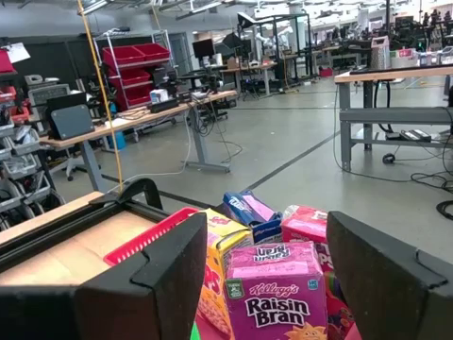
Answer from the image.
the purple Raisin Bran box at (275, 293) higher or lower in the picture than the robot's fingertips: lower
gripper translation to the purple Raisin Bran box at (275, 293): right: 2 cm, down: 11 cm, forward: 8 cm
